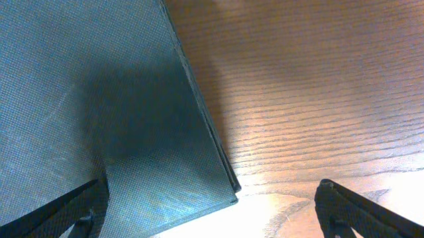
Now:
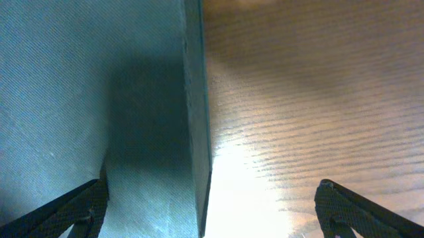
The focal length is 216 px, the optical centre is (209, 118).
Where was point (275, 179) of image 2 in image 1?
[265, 163]
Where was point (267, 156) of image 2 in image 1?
[258, 140]
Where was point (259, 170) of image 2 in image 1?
[250, 153]
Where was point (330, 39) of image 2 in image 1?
[320, 33]
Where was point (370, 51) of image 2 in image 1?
[352, 47]
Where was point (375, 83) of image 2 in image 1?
[355, 76]
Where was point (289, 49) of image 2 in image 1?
[283, 40]
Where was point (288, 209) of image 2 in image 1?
[275, 191]
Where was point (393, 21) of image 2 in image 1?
[372, 22]
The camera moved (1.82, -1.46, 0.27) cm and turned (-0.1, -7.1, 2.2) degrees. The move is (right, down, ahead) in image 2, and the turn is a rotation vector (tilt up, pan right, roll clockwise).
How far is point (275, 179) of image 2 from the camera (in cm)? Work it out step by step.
Match in image 1: (265, 163)
Lens distortion: small
With the camera's turn undone = (265, 163) rotated by (0.1, 7.1, -2.2) degrees = (296, 162)
Disparity in x = 296 - 275 = 21 px
Pixels from centre = 296 - 209 = 87 px
Depth = (focal length × move right - pixels from centre × move ahead) / disparity = (216 × 1.82 - 87 × 0.27) / 21 = (393.12 - 23.49) / 21 = 369.63 / 21 = 17.6 cm
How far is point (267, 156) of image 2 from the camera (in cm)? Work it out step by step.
Match in image 1: (258, 140)
Lens distortion: small
With the camera's turn undone = (258, 140) rotated by (0.1, 7.1, -2.2) degrees = (288, 138)
Disparity in x = 288 - 267 = 21 px
Pixels from centre = 288 - 209 = 79 px
Depth = (focal length × move right - pixels from centre × move ahead) / disparity = (216 × 1.82 - 79 × 0.27) / 21 = (393.12 - 21.33) / 21 = 371.79 / 21 = 17.7 cm
